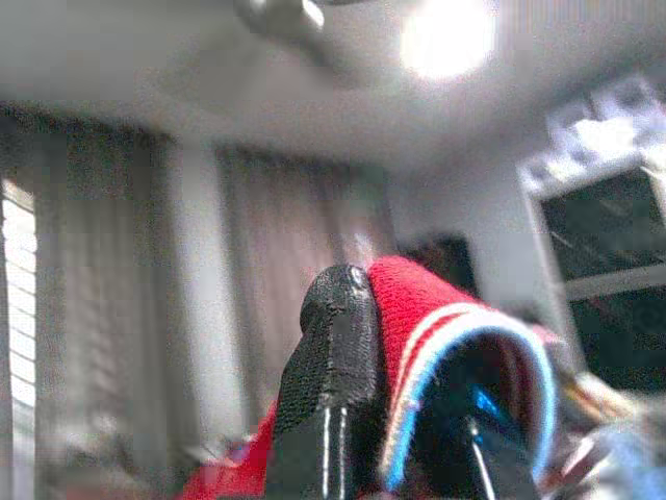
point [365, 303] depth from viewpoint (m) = 0.07
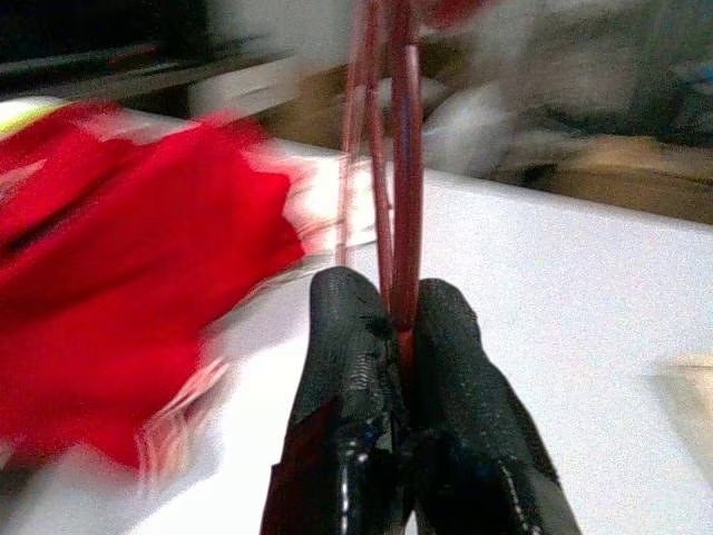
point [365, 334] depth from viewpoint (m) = 0.07
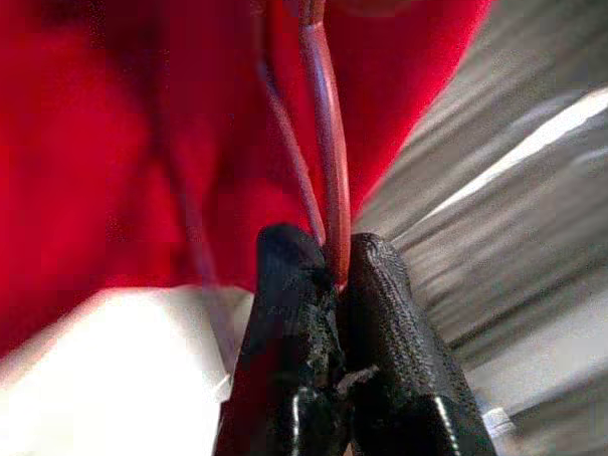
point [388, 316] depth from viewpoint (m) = 0.07
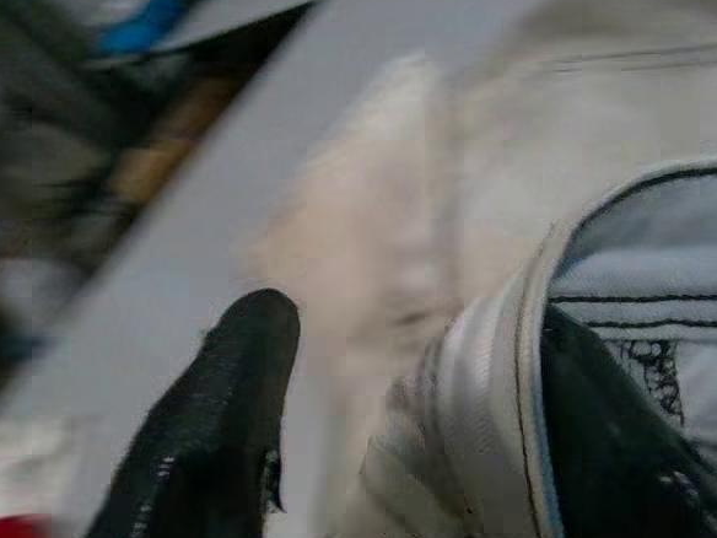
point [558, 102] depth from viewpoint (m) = 0.25
